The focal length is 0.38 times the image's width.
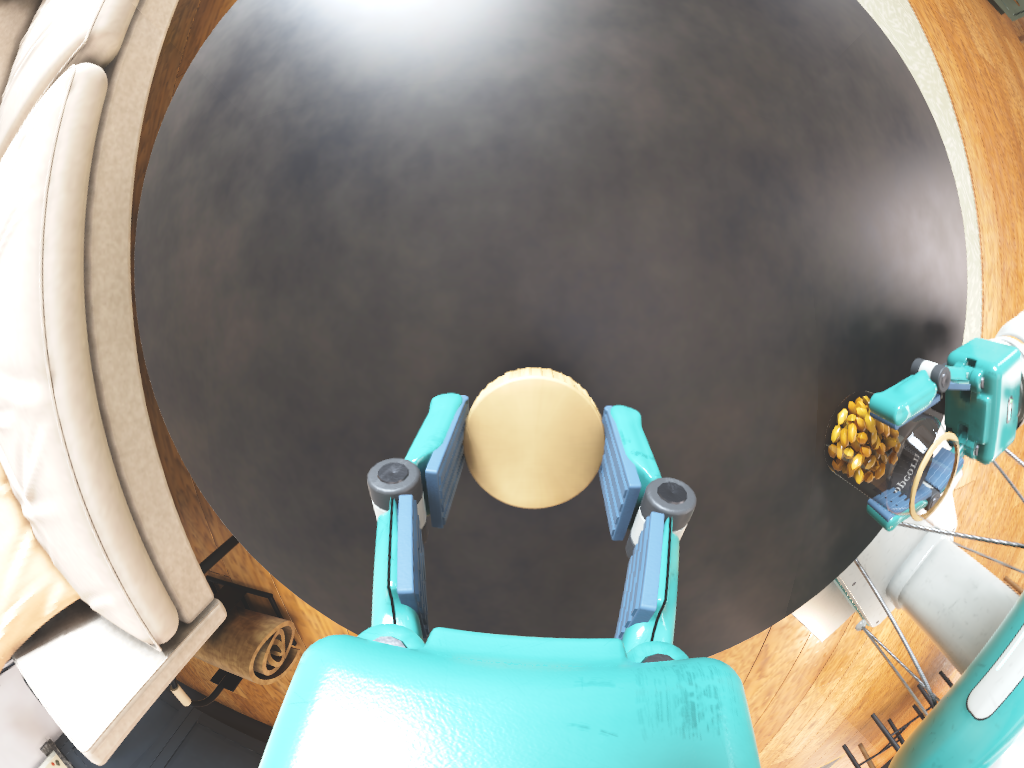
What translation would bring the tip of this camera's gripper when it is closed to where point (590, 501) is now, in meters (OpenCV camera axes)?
(0.037, 0.044, 0.077)

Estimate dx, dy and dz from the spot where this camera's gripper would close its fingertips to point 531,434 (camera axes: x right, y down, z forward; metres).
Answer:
(-0.001, -0.005, -0.001)

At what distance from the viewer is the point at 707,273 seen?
181mm

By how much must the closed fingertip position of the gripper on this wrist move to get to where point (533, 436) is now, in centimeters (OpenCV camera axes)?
(0.0, -0.4, -0.1)

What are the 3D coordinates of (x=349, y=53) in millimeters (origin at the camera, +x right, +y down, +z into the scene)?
(-99, -202, 162)

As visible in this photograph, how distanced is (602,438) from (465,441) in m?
0.048

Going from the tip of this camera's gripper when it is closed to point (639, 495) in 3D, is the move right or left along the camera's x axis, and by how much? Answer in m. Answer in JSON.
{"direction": "right", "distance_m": 0.030}

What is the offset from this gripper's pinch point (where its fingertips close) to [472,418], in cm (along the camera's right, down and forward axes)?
(-2.1, -1.1, -0.1)

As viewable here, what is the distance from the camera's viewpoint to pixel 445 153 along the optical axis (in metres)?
0.176

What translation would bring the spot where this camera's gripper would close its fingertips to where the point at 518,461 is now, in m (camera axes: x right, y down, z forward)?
(-0.005, 0.005, 0.002)

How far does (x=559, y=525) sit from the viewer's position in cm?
21.6

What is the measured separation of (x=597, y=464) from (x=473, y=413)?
48 millimetres

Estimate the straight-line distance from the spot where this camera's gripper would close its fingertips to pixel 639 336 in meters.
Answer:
0.093

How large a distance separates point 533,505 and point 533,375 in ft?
0.159

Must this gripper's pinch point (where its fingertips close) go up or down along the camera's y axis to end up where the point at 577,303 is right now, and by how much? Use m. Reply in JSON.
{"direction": "up", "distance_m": 0.062}

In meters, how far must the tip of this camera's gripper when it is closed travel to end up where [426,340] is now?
0.093

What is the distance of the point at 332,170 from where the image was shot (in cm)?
18.0

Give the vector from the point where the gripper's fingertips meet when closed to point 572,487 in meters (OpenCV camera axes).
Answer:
(0.014, 0.015, 0.003)

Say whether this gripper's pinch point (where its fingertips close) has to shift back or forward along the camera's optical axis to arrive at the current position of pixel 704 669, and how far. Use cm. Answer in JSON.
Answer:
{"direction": "back", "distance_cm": 9.2}

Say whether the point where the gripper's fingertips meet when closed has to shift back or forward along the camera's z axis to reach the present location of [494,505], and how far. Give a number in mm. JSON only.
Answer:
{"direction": "forward", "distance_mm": 81}
